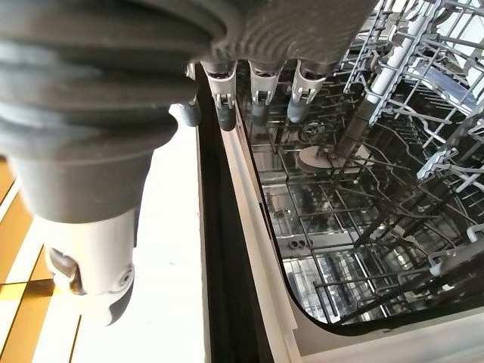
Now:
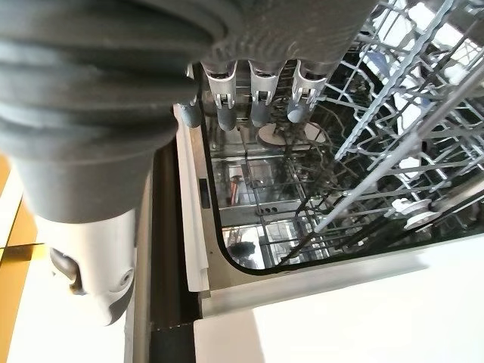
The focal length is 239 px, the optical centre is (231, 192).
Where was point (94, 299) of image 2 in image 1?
on the gripper
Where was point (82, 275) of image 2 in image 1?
on the gripper
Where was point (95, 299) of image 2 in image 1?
on the gripper
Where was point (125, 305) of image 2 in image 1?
on the gripper
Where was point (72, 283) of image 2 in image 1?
on the gripper
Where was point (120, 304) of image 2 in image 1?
on the gripper
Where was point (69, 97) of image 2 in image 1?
on the gripper
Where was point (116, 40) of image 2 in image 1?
on the gripper
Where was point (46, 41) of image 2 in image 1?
on the gripper
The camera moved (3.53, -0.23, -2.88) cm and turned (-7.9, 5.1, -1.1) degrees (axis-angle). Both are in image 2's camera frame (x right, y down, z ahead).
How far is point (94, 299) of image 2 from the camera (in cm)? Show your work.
Match in image 1: it moves with the camera, so can't triangulate
Depth by eye ≈ 7.5 cm
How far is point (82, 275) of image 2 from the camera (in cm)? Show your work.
Match in image 1: it moves with the camera, so can't triangulate
Depth by eye ≈ 7.0 cm
